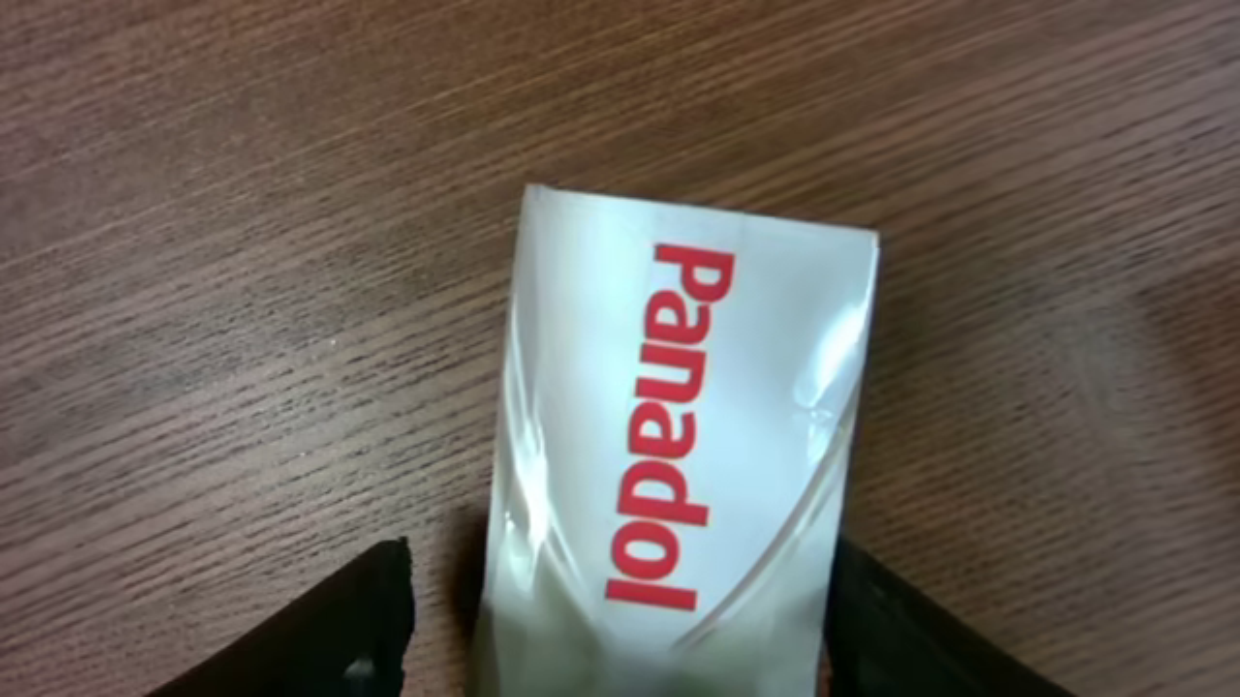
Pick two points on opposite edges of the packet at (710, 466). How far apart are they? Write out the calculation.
Physical size ≈ 4.4 cm
Opposite edges: (497, 439), (843, 483)
Size in the image = √((843 - 497)² + (483 - 439)²) = 349 px
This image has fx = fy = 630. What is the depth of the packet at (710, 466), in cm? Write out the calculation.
Distance from the camera = focal length × physical size / size in the image = 630 × 4.4 / 349 = 7.9 cm
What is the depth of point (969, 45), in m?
0.116
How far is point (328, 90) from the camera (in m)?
0.115
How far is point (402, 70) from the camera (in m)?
0.116
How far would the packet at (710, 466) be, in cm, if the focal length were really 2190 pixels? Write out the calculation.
Distance from the camera = focal length × physical size / size in the image = 2190 × 4.4 / 349 = 27.6 cm
